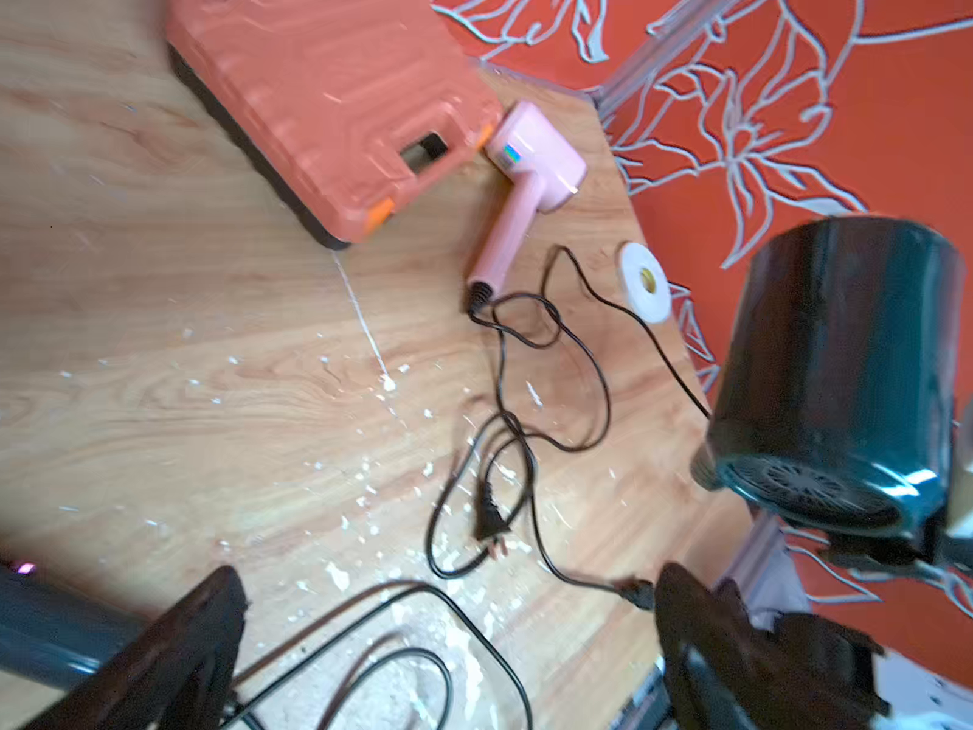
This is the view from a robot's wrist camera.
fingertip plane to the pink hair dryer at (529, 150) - 412 millimetres
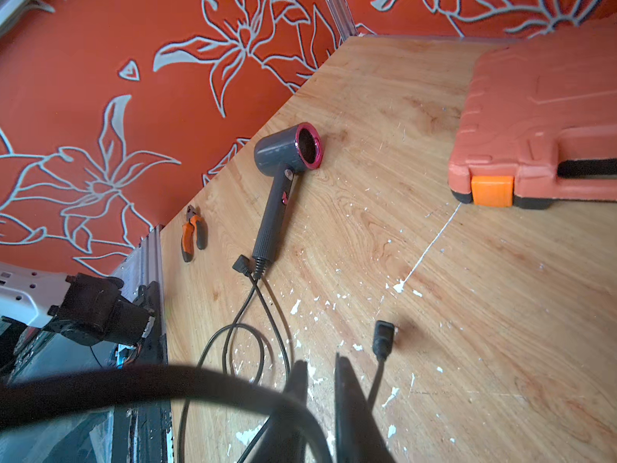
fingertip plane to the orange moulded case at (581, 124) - 173 millimetres
